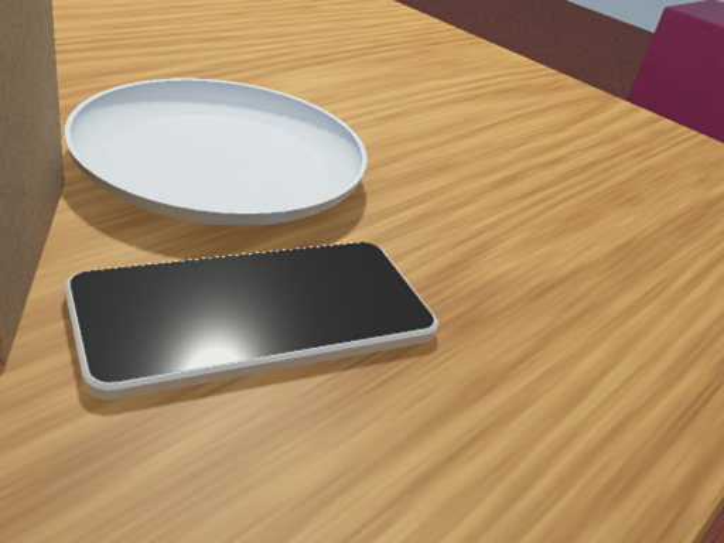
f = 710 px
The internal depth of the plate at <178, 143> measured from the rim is 0.6 inches.
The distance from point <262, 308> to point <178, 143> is 6.5 inches.
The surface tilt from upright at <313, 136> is 63°.
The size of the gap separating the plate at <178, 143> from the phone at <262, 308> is 0.7 inches.
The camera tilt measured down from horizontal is 34°.
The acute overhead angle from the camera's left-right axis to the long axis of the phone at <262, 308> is 25°.
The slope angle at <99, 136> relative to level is 26°.
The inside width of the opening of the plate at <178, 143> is 6.3 inches.
